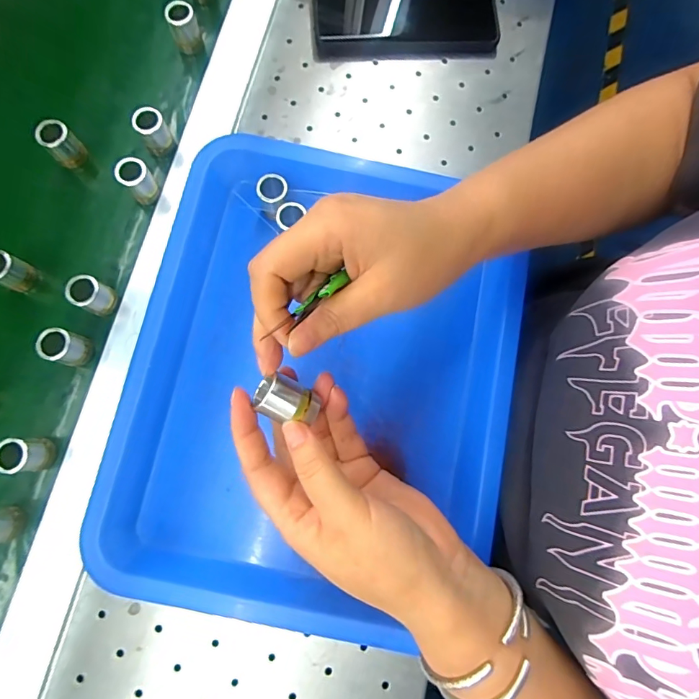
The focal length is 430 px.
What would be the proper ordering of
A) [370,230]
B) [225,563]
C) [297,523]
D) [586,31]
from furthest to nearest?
[586,31]
[225,563]
[297,523]
[370,230]

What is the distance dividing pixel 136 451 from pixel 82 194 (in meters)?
0.217

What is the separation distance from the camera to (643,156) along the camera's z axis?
0.832 ft

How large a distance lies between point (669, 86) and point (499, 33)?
171 mm

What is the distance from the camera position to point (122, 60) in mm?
376

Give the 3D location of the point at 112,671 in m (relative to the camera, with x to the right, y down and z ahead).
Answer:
(-0.155, 0.211, 0.278)

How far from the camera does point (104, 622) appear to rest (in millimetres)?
284

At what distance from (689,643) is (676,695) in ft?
0.071

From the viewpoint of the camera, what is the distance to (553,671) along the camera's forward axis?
0.695 feet

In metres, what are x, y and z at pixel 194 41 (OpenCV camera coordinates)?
(-0.134, -0.266, 0.367)

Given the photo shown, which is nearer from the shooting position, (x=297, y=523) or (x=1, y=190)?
(x=297, y=523)

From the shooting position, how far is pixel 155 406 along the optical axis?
1.096 feet

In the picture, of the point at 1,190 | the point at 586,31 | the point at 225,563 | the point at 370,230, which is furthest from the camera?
the point at 586,31

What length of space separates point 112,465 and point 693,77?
457mm

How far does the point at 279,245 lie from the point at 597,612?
21.5 cm

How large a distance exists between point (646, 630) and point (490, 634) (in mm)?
66

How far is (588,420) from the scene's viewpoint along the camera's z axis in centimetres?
22.0

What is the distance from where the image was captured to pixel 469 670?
7.85 inches

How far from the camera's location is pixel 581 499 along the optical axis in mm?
211

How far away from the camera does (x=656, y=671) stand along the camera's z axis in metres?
0.168

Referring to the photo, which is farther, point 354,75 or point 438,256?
point 354,75

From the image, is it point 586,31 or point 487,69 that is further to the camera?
point 586,31

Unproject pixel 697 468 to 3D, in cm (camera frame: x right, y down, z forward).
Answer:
(14.4, 4.9, 17.6)
